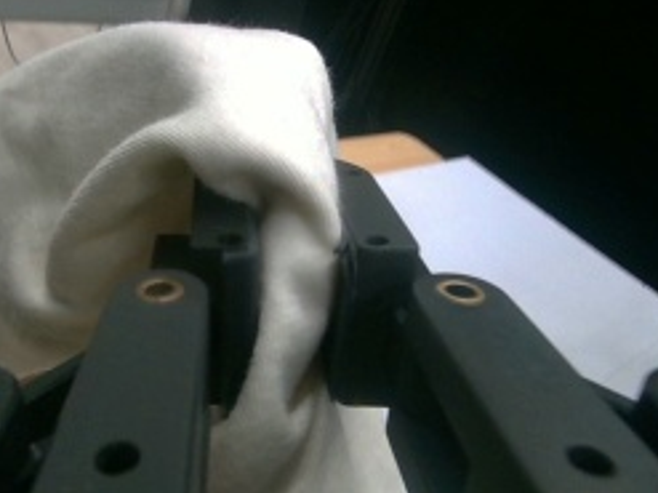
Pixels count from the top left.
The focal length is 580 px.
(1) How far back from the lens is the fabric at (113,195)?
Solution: 9.3 cm.
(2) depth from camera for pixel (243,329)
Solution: 8.6 cm.
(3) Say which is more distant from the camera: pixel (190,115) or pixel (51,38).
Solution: Pixel (51,38).
